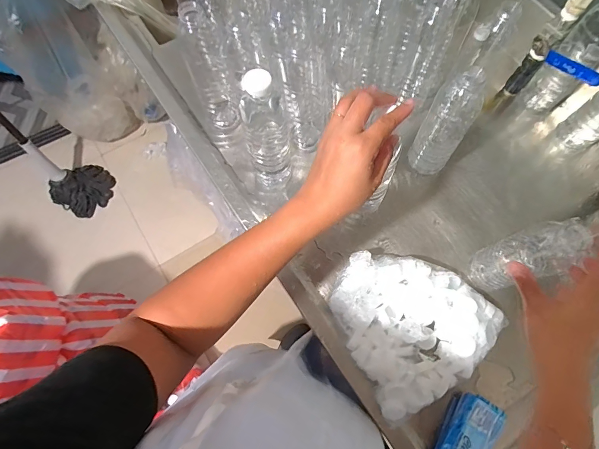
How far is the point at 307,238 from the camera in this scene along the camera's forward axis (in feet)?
1.125

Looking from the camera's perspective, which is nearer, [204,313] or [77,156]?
[204,313]

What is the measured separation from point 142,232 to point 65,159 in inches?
21.35

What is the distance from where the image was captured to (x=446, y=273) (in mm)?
480

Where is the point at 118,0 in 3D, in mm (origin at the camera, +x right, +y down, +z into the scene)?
(-352, -439, 701)

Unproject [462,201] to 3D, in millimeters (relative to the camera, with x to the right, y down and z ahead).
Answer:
(275, -38, 546)

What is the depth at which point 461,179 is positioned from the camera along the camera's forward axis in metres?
0.560

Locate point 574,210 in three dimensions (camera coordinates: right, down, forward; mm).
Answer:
(462, -23, 530)

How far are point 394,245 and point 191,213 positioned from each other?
3.993 feet

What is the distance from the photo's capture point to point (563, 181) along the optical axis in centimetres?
54.2

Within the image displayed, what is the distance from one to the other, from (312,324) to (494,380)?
0.266 meters

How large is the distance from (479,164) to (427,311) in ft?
0.920

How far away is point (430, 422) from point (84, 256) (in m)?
1.498

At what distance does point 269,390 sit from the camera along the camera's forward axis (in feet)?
1.098

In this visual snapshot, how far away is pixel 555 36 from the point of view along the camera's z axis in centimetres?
46.1

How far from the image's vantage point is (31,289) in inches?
37.93

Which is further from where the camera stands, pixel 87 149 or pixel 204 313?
pixel 87 149

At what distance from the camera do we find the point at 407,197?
1.797 ft

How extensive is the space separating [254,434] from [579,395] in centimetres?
28.5

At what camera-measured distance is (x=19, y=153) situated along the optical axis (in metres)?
1.574

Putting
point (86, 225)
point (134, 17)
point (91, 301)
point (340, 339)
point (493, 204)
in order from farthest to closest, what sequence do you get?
point (86, 225) → point (91, 301) → point (134, 17) → point (493, 204) → point (340, 339)

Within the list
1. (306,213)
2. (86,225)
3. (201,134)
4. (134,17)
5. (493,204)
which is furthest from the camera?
(86,225)

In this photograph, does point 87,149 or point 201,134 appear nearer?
point 201,134
